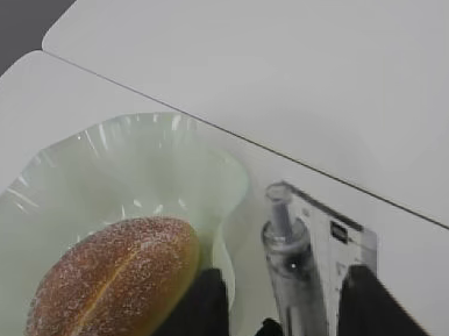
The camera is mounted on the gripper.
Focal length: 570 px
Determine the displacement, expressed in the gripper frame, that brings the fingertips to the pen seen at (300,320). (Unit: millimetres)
To bring the fingertips to the pen seen at (300,320), the gripper must move 4 mm right, 2 mm down and 10 mm back.
